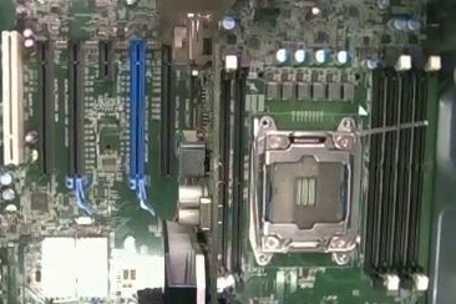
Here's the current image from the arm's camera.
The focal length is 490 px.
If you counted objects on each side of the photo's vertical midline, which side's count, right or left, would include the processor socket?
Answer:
Right
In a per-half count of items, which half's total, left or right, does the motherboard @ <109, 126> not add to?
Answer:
Right
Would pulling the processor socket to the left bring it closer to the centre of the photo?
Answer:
Yes
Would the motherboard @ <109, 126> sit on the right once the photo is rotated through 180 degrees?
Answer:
Yes
